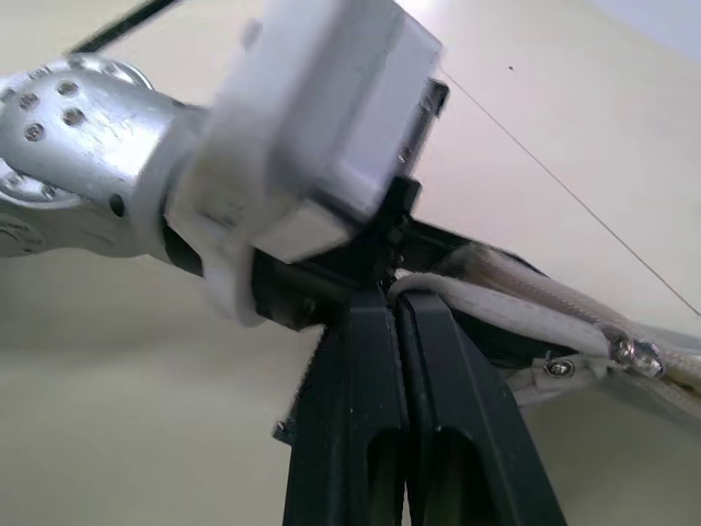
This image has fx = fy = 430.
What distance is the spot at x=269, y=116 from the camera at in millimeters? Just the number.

70

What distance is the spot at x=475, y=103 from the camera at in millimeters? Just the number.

362

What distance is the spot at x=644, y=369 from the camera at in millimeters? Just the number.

98

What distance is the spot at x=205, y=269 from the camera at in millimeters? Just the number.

109

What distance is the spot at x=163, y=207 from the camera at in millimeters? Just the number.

117

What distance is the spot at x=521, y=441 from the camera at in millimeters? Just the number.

59

